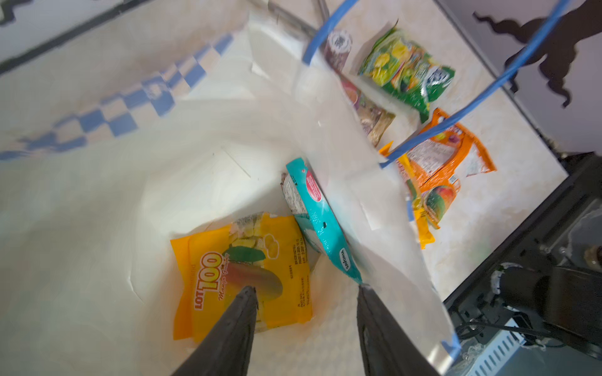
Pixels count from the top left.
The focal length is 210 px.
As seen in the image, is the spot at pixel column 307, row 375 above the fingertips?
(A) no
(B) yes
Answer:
A
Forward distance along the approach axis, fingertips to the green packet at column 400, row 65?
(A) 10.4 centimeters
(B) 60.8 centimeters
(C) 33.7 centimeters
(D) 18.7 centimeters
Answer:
C
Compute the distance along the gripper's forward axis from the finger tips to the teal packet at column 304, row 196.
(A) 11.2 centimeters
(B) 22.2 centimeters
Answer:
A
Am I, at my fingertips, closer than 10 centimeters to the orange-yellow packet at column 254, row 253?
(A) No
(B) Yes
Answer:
A
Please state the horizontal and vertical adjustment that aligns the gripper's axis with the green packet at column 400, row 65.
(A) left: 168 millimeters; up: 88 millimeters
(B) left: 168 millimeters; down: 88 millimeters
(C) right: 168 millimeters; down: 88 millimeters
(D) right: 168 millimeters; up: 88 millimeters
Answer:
D
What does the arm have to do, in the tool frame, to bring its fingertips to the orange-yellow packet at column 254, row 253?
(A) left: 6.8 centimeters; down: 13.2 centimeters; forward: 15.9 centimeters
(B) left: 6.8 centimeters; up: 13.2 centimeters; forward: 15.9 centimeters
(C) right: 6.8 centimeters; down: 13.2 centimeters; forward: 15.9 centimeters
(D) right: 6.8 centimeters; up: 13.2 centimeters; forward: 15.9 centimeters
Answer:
A
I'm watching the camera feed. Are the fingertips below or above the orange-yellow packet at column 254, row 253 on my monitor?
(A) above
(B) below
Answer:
B
